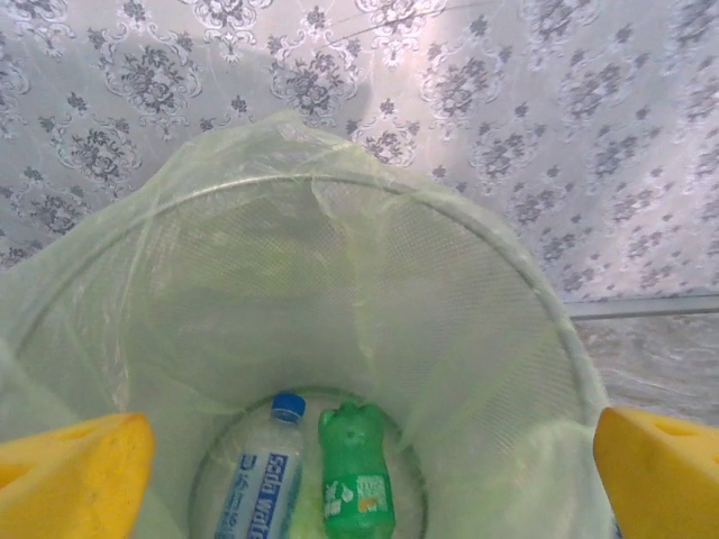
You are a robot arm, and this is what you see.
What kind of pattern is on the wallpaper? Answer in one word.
Floral
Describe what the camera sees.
The camera looks down into a round mesh bin lined with a thin, pale green plastic bag. A clear bottle with a blue cap and a green bottle are at the bottom. Yellow gripper fingers show at both sides, and a patterned wall is behind the bin.
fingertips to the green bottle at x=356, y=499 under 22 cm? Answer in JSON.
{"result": false}
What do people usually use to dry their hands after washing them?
A towel
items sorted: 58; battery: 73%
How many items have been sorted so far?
58 items have been sorted so far.
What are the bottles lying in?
A mesh bin with a plastic liner
